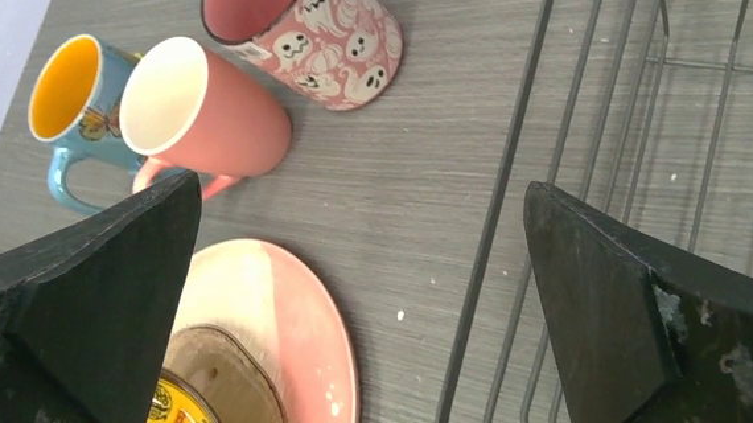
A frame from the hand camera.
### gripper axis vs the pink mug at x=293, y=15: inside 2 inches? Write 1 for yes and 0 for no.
0

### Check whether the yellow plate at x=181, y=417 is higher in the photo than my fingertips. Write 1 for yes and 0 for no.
0.

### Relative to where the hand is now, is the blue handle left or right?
Left.

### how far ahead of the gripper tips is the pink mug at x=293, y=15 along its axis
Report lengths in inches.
6.6 inches.

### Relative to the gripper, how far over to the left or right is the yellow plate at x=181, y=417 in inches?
4.3 inches to the left.

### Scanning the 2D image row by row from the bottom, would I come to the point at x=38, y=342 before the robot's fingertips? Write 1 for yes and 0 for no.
1.

